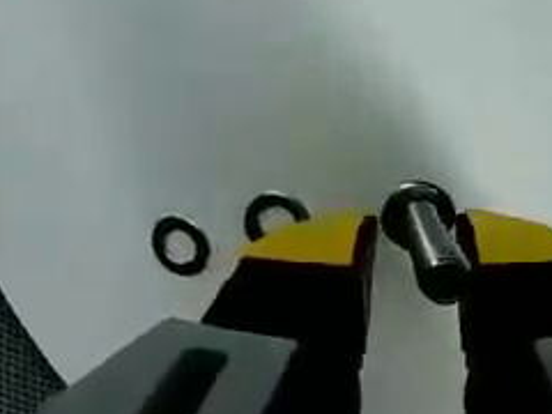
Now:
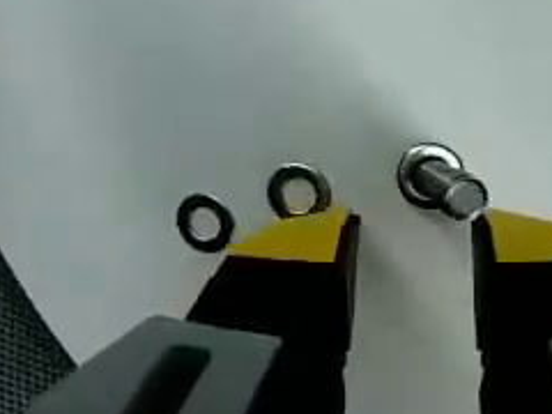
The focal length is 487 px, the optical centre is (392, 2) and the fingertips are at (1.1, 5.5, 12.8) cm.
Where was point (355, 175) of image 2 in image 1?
[340, 203]
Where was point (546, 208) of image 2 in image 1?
[530, 210]
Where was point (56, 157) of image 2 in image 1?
[37, 170]
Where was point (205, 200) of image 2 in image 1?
[179, 223]
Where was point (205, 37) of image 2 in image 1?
[189, 49]
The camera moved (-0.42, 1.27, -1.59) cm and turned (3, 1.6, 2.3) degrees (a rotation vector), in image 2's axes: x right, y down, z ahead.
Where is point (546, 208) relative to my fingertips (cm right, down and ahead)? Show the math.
Same point in image 1: (530, 210)
Lens distortion: too large to triangulate
Depth by eye: about 14.2 cm
Right of the camera: about 5.0 cm
Down from the camera: about 6.7 cm
Offset = (right, down, depth) - fingertips = (5.0, 6.7, 14.2) - (1.1, 5.5, 12.8) = (3.9, 1.2, 1.4) cm
Would the fingertips close on that exact spot? maybe
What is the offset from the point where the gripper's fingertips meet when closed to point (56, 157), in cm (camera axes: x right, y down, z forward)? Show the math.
Same point in image 1: (37, 170)
Lens distortion: too large to triangulate
Depth by eye: about 13.7 cm
Right of the camera: about -12.0 cm
Down from the camera: about 5.5 cm
Offset = (right, down, depth) - fingertips = (-12.0, 5.5, 13.7) - (1.1, 5.5, 12.8) = (-13.1, 0.0, 0.9) cm
Would the fingertips close on that exact spot? no
